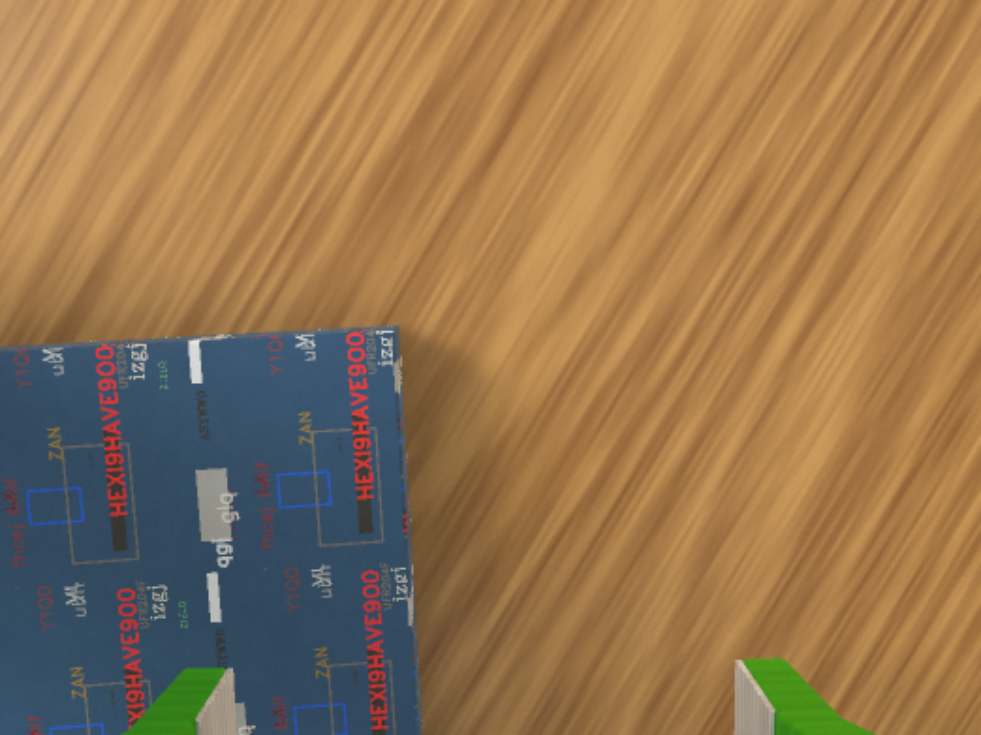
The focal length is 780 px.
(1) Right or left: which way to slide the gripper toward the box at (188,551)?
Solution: Left, that's it.
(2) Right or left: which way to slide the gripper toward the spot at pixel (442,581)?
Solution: Left, that's it.
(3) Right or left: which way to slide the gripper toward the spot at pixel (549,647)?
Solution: Right, that's it.
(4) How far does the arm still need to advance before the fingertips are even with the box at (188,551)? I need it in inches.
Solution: 1.2in.
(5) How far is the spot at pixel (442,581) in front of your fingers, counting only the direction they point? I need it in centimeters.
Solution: Approximately 6.3cm.
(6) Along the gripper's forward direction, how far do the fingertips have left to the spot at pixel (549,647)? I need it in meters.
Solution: 0.064m or so.
